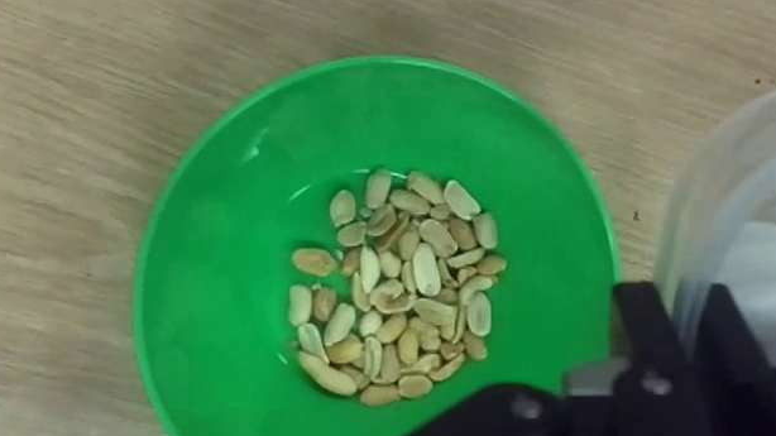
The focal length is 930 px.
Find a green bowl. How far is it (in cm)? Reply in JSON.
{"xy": [407, 114], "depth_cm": 32.7}
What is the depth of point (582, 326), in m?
0.338
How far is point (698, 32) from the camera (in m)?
0.385
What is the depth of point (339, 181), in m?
0.345
